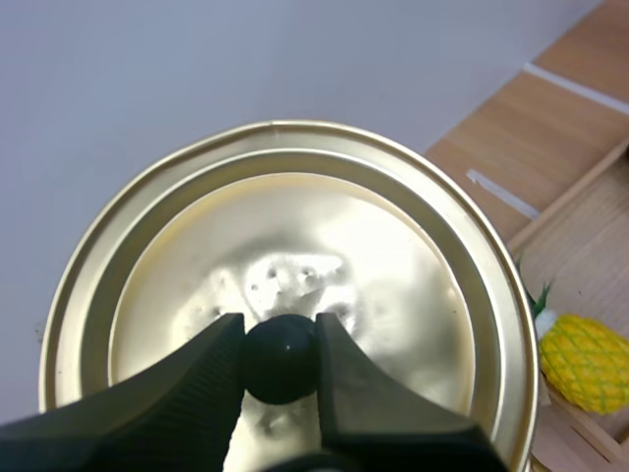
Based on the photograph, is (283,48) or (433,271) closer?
(433,271)

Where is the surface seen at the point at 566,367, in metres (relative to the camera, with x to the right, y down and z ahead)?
(0.170, 0.092, 0.263)

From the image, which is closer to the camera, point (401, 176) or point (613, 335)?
point (401, 176)

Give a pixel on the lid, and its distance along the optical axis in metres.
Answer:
[393,246], 0.158 metres

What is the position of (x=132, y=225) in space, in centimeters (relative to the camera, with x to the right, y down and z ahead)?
(-7.7, -0.4, 15.5)

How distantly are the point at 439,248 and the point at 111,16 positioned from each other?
0.190m

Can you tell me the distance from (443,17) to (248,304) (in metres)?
0.314

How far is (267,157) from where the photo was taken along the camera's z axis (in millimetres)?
161

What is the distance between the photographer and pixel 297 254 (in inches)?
6.26

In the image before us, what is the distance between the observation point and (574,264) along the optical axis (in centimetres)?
34.1

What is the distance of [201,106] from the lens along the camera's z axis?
0.808ft

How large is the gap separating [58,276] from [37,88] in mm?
132

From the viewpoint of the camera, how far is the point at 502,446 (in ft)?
0.428

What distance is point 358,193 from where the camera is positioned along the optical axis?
162mm

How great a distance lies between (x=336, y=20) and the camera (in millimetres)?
268

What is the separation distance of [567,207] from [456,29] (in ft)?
0.656

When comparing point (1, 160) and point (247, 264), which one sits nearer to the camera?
point (247, 264)

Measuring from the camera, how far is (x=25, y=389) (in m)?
0.307
